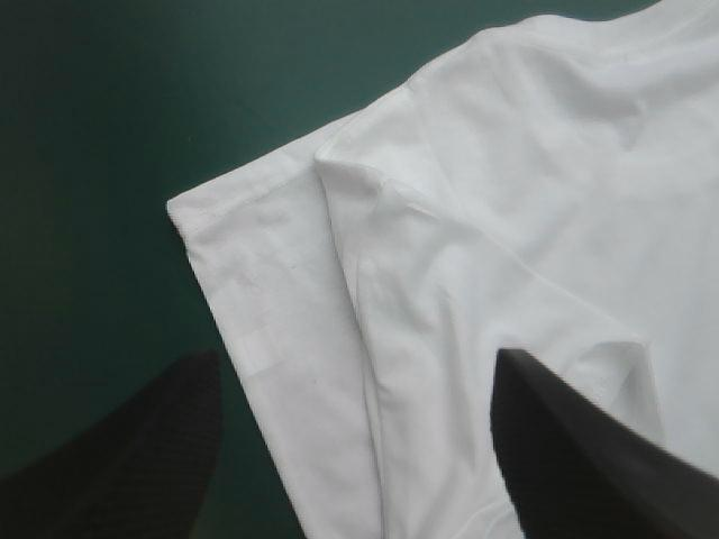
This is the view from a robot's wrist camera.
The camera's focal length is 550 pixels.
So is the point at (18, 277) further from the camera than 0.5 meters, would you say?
No.
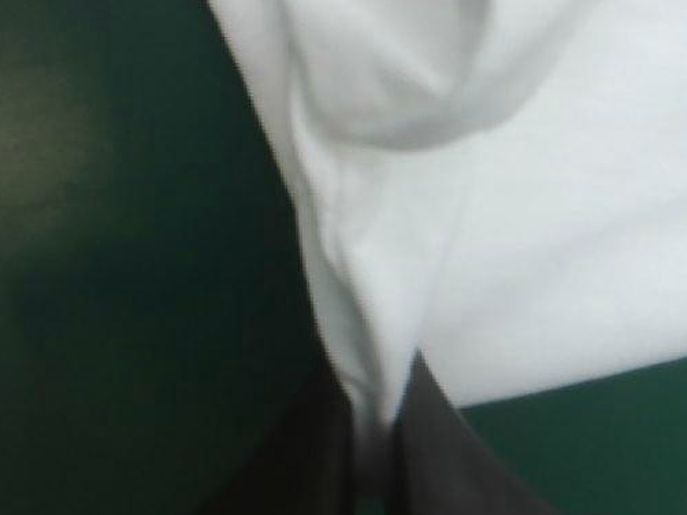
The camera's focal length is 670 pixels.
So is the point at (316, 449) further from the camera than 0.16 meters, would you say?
No.
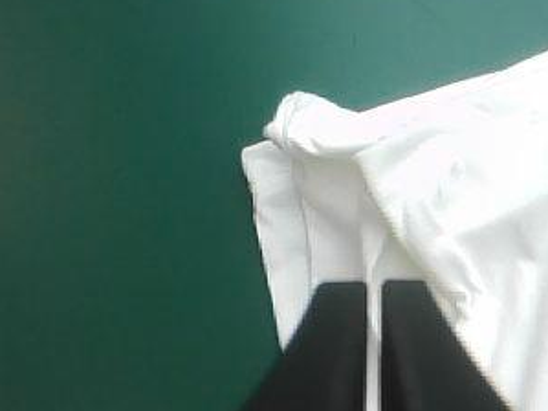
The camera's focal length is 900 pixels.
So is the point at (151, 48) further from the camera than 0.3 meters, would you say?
Yes.
